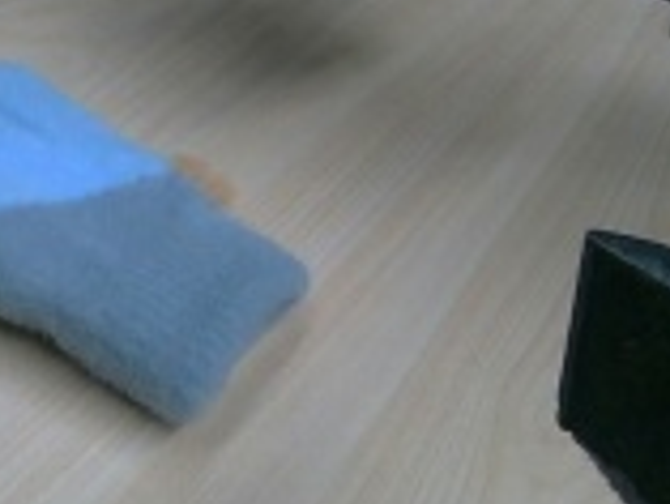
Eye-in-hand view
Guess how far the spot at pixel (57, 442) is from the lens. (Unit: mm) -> 172
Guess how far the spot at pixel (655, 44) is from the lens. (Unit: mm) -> 415
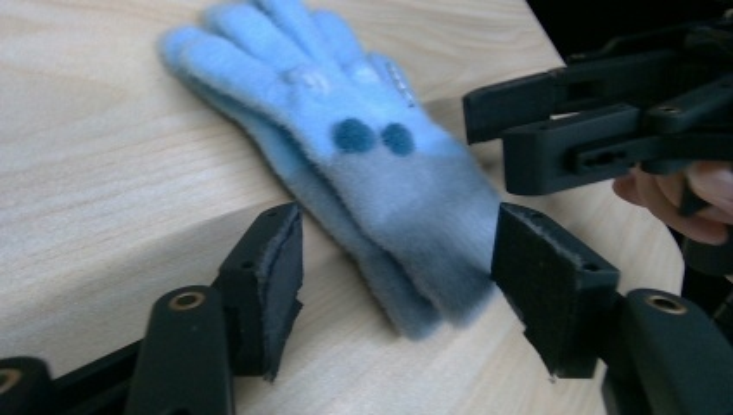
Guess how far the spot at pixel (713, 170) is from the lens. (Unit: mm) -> 138
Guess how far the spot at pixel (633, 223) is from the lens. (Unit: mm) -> 315
